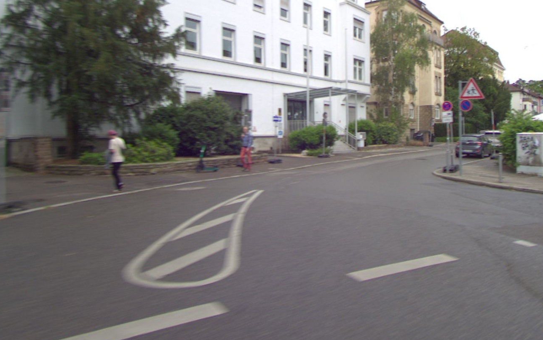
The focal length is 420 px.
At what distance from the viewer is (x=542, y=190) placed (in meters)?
11.4

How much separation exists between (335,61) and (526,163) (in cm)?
2497

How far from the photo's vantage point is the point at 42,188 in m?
12.7

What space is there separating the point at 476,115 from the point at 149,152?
167ft

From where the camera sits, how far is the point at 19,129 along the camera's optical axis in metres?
19.4

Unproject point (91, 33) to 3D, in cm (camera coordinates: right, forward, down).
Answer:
(-689, 1607, -504)

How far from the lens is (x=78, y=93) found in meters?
17.5

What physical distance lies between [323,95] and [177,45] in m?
18.5

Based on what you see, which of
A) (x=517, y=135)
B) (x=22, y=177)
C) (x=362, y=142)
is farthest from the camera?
(x=362, y=142)

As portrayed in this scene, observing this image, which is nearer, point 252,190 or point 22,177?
point 252,190

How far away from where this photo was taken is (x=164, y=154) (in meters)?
18.1

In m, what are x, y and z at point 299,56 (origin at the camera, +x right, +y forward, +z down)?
(2.38, 34.55, -9.22)

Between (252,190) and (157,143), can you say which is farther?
(157,143)

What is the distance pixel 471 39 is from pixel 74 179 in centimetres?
6390

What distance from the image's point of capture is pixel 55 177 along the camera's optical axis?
15.7 meters

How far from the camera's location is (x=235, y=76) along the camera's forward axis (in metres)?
29.2

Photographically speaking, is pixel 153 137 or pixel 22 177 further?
pixel 153 137

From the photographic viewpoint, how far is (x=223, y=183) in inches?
509

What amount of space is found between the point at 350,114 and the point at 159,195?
1293 inches

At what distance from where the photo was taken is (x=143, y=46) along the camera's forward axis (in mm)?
19571

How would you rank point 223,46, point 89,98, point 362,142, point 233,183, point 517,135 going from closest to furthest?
1. point 233,183
2. point 517,135
3. point 89,98
4. point 223,46
5. point 362,142

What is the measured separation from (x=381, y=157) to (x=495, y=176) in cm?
1118

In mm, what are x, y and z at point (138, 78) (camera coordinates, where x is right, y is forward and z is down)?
(-5925, 18760, -3956)
